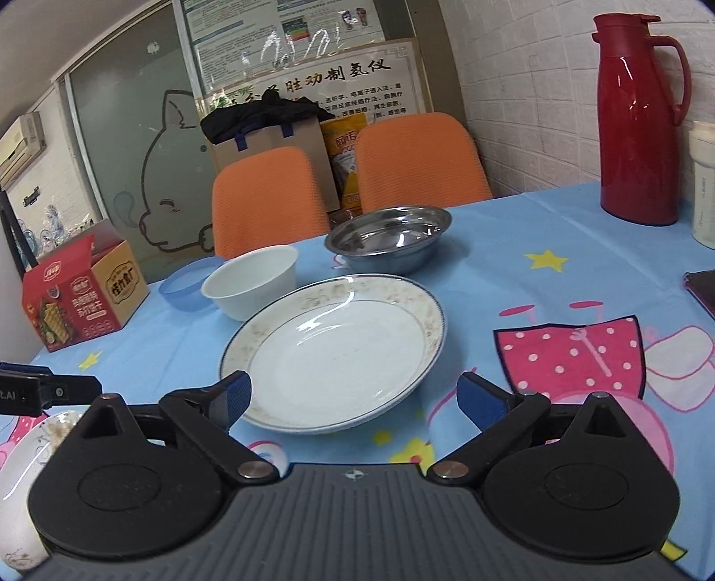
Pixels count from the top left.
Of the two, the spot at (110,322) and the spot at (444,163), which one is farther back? spot at (444,163)
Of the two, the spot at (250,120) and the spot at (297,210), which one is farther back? spot at (250,120)
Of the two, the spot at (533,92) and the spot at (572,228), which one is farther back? spot at (533,92)
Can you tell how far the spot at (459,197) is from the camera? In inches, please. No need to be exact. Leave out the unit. 35
